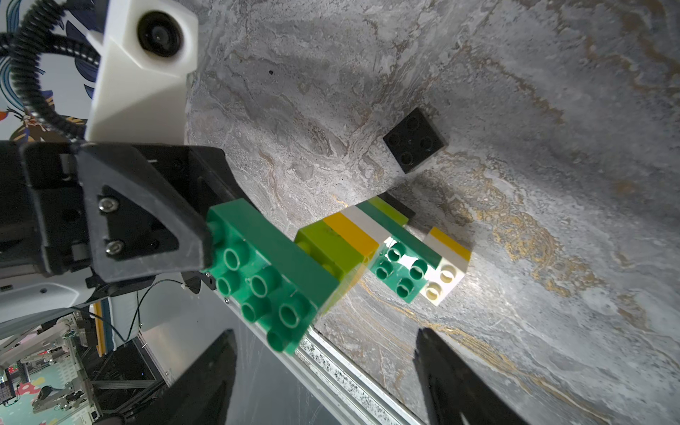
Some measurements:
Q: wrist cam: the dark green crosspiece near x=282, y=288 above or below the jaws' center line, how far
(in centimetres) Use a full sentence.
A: In the gripper frame, the vertical correction needed to align with the dark green crosspiece near x=282, y=288 is 1.8 cm up.
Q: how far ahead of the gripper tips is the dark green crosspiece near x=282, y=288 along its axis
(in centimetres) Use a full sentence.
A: To be level with the dark green crosspiece near x=282, y=288, the gripper must still advance 0.9 cm.
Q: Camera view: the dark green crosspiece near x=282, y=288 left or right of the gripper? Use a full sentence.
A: The side of the gripper that the dark green crosspiece near x=282, y=288 is on is the left.
